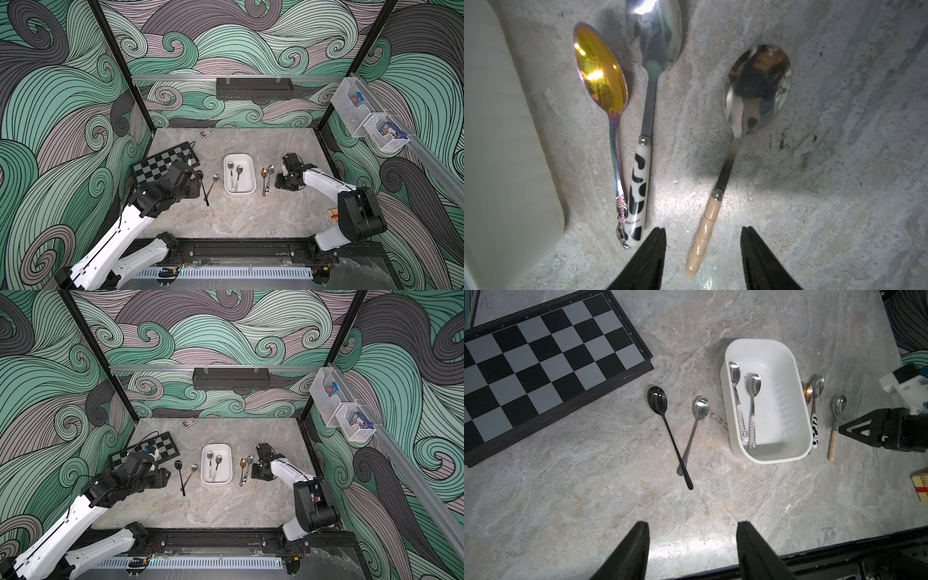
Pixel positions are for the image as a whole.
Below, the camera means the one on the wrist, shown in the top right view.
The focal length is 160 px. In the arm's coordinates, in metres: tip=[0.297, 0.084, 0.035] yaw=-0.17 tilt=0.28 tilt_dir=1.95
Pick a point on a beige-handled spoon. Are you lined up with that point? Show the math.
Beige-handled spoon: pixel (709, 220)
Going straight down, the gripper lands at: (703, 210)
Offset right in the picture ≈ 0.004 m
Offset up in the picture ≈ -0.006 m
Picture right, in the arm's axes = (cos(yaw), sin(yaw)) = (cos(-0.17), sin(-0.17)) = (0.986, -0.169)
Picture up, in the arm's axes = (-sin(yaw), cos(yaw)) = (0.169, 0.986)
Move = offset right · picture right + offset up · picture up = 0.004 · (0.986, -0.169) + (-0.006) · (0.169, 0.986) = (0.003, -0.007) m
Goal = tip + move = (0.297, 0.084) + (0.003, -0.007) = (0.300, 0.077) m
Length of the move = √(0.003² + (-0.007)²) = 0.008 m
Lined up (within 0.02 m)? 0.008 < 0.02, so yes
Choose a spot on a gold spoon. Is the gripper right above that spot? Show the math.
Gold spoon: pixel (600, 72)
Going straight down, the gripper lands at: (703, 210)
Offset right in the picture ≈ -0.064 m
Offset up in the picture ≈ 0.087 m
Picture right, in the arm's axes = (cos(yaw), sin(yaw)) = (cos(-0.17), sin(-0.17)) = (0.986, -0.169)
Picture up, in the arm's axes = (-sin(yaw), cos(yaw)) = (0.169, 0.986)
Move = offset right · picture right + offset up · picture up = -0.064 · (0.986, -0.169) + 0.087 · (0.169, 0.986) = (-0.048, 0.097) m
Goal = tip + move = (0.297, 0.084) + (-0.048, 0.097) = (0.249, 0.181) m
Length of the move = √((-0.048)² + 0.097²) = 0.108 m
Lined up (within 0.02 m)? 0.108 ≥ 0.02, so no
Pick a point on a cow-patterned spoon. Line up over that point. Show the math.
Cow-patterned spoon: pixel (639, 175)
Going straight down, the gripper lands at: (703, 210)
Offset right in the picture ≈ -0.047 m
Offset up in the picture ≈ 0.022 m
Picture right, in the arm's axes = (cos(yaw), sin(yaw)) = (cos(-0.17), sin(-0.17)) = (0.986, -0.169)
Picture up, in the arm's axes = (-sin(yaw), cos(yaw)) = (0.169, 0.986)
Move = offset right · picture right + offset up · picture up = -0.047 · (0.986, -0.169) + 0.022 · (0.169, 0.986) = (-0.043, 0.030) m
Goal = tip + move = (0.297, 0.084) + (-0.043, 0.030) = (0.254, 0.114) m
Length of the move = √((-0.043)² + 0.030²) = 0.052 m
Lined up already (within 0.02 m)? 0.052 ≥ 0.02, so no
